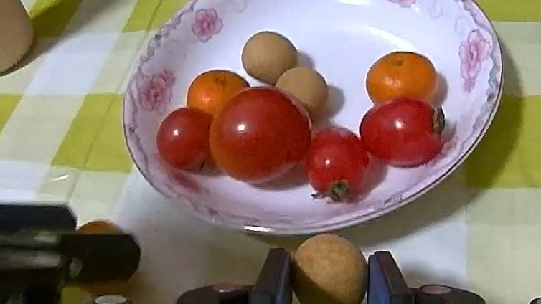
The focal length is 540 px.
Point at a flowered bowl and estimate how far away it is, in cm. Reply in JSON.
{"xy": [347, 8], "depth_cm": 29.8}
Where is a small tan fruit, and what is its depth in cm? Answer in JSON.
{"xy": [331, 274], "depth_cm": 13.1}
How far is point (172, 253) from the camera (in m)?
0.230
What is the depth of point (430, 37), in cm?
27.2
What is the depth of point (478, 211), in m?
0.221
